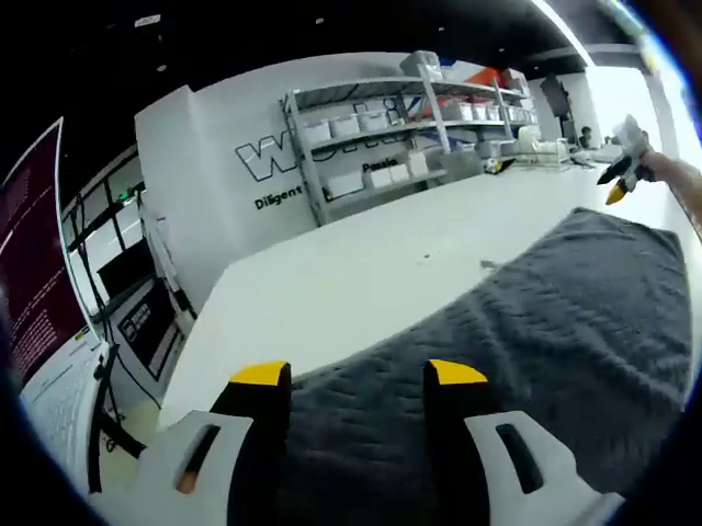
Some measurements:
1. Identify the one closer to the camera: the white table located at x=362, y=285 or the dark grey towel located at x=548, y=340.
The dark grey towel.
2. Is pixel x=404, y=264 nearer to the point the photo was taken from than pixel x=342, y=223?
Yes.
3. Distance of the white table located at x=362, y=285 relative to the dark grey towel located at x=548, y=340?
277 millimetres.
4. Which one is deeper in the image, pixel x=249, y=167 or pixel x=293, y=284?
Pixel x=249, y=167.
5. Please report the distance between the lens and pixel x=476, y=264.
316 millimetres.
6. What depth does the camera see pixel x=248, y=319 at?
369 millimetres.
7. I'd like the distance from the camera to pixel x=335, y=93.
1940 millimetres.
